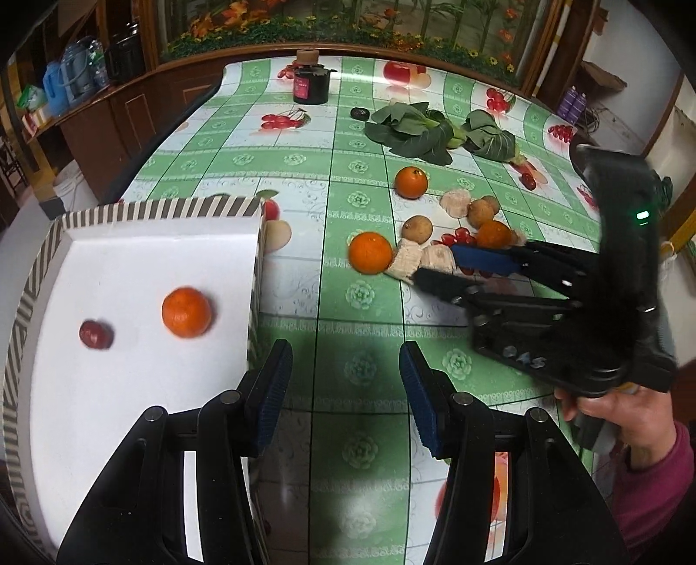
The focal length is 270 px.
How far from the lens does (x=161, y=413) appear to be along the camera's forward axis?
6.6 cm

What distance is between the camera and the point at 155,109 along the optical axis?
0.844 meters

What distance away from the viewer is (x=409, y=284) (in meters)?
0.198

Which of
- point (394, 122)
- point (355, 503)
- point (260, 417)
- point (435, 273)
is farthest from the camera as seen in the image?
point (394, 122)

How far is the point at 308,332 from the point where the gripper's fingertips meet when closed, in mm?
48

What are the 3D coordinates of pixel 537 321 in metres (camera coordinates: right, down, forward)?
(0.094, 0.018, 0.105)

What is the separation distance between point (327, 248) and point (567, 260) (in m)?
0.181

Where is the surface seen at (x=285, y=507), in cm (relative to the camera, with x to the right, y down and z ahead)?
(-3.4, 12.9, 11.2)

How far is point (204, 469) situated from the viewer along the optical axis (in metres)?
0.048

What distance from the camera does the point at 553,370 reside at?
0.088 meters

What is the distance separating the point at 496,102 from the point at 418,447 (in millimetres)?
597

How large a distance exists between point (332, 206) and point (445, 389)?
18.8 centimetres

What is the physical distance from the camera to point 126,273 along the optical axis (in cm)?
16.6

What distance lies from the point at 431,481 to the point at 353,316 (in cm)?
12.4

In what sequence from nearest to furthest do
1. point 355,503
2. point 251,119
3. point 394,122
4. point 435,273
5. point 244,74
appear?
point 355,503 → point 435,273 → point 394,122 → point 251,119 → point 244,74

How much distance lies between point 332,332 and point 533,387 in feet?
0.545

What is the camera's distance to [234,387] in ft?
0.472

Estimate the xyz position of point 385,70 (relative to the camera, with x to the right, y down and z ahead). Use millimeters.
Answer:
(75, -398, 377)

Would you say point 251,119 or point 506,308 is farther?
point 251,119

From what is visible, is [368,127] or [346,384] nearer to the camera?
[346,384]

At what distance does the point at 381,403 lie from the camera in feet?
0.499

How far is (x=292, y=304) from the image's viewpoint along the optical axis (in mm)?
181

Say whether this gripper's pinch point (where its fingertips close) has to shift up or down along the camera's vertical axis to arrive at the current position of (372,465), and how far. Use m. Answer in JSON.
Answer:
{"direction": "down", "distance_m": 0.071}

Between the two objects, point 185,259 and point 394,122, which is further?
point 394,122

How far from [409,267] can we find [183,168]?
10.63 inches

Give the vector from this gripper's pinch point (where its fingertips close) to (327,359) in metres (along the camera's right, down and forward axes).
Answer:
(-0.011, 0.013, 0.033)

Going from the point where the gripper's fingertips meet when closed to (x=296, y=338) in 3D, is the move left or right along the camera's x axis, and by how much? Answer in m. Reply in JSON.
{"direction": "left", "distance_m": 0.031}
